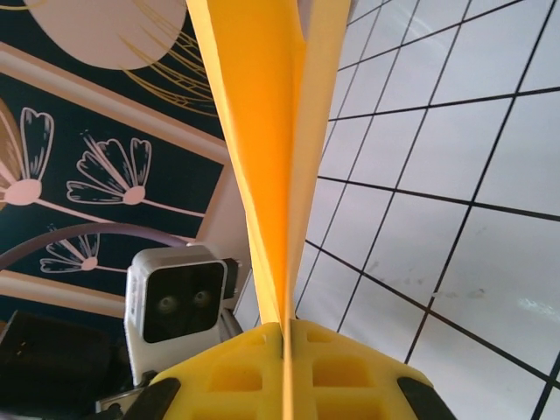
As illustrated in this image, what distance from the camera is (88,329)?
0.235 metres

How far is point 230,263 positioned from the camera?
0.187 metres

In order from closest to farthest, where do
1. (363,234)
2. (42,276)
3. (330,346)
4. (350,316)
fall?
1. (330,346)
2. (350,316)
3. (363,234)
4. (42,276)

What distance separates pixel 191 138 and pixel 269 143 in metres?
0.606

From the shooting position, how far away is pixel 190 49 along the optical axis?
2.029 ft

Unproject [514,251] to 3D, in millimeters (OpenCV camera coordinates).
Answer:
(173, 28, 252)

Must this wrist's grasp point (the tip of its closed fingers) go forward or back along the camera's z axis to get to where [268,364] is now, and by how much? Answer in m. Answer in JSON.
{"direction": "back", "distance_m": 0.025}

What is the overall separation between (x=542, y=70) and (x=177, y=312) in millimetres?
331

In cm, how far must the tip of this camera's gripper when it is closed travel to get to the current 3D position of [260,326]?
1.1

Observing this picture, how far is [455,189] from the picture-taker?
1.042 ft

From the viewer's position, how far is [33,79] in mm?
544

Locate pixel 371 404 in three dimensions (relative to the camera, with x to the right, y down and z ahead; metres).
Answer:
(0.015, 0.032, 0.057)

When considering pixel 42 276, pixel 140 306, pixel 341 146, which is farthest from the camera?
pixel 42 276

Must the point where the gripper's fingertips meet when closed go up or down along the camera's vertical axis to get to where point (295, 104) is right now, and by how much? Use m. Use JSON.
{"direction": "up", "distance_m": 0.059}

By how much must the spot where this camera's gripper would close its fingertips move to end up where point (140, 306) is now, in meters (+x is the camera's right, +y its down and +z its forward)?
(-0.069, 0.010, 0.073)

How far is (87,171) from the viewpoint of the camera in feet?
1.950

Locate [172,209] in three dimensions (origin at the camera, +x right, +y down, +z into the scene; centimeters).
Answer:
(-20.3, -0.8, 65.7)

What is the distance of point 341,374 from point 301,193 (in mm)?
39

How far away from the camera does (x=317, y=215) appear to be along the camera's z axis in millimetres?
524

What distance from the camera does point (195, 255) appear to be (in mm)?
180

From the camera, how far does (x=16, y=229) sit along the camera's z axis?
0.572 meters

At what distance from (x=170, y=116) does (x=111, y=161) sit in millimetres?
130

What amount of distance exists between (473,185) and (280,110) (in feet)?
0.928

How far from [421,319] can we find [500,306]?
7.1 cm

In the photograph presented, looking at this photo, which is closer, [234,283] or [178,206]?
[234,283]

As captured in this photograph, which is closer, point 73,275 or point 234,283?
point 234,283

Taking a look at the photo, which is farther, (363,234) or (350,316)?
(363,234)
